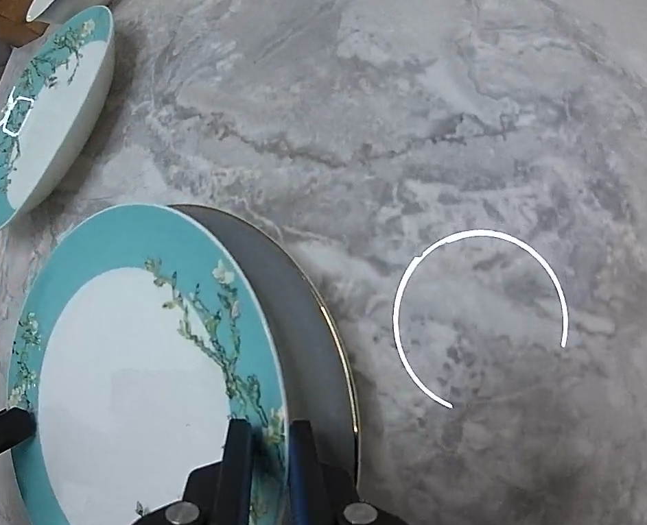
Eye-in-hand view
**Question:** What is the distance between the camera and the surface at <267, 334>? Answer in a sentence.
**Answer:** I'd estimate 0.128 m.

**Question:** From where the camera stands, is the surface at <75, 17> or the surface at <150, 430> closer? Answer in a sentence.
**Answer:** It's the surface at <150, 430>.

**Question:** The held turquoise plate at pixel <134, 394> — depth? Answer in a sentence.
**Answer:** It's about 0.165 m away.

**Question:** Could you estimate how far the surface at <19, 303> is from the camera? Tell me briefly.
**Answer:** Roughly 0.265 m from the viewpoint.

